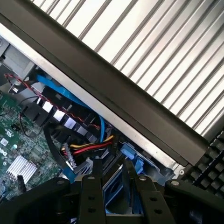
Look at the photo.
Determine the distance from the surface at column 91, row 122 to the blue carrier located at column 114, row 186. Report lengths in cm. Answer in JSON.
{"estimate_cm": 9.3}
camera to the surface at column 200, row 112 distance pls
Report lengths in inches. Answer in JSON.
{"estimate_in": 14.7}
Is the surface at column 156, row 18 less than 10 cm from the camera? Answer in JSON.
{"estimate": false}
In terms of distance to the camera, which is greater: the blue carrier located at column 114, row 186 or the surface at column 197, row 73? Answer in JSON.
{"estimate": "surface at column 197, row 73"}
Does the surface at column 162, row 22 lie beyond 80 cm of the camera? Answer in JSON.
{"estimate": false}
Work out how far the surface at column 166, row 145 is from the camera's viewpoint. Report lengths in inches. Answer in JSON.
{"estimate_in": 7.6}
